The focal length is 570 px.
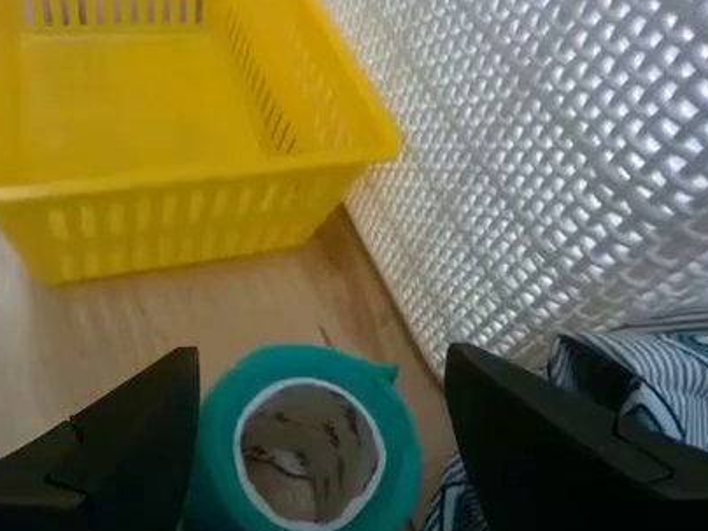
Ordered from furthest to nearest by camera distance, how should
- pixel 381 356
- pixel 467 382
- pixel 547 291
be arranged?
pixel 381 356, pixel 547 291, pixel 467 382

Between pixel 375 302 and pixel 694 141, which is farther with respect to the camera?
pixel 375 302

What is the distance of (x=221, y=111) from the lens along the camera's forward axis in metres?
0.234

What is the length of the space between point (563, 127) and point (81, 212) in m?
0.111

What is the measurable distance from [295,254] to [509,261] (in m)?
0.083

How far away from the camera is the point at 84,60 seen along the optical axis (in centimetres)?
23.1

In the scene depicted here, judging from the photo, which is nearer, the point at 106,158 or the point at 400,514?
the point at 400,514

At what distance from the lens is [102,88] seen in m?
0.224

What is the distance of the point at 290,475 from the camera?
14.7cm

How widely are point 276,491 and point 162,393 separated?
7.7 cm

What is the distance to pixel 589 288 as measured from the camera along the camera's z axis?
4.96 inches

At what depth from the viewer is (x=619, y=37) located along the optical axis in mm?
107

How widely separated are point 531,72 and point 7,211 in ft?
0.390

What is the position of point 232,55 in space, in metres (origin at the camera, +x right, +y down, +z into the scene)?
(-0.053, -0.091, 0.247)

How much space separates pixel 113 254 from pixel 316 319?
2.66 inches

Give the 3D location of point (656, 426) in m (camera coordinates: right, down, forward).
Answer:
(0.053, 0.029, 0.107)

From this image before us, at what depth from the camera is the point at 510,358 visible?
153 mm

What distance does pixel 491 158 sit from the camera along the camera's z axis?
14.0cm

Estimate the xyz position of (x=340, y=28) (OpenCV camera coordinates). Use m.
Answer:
(-0.005, -0.076, 0.187)

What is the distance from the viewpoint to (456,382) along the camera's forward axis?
0.104 metres

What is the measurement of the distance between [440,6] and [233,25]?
0.419ft

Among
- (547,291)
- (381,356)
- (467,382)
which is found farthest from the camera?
(381,356)

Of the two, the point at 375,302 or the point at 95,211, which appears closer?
the point at 95,211
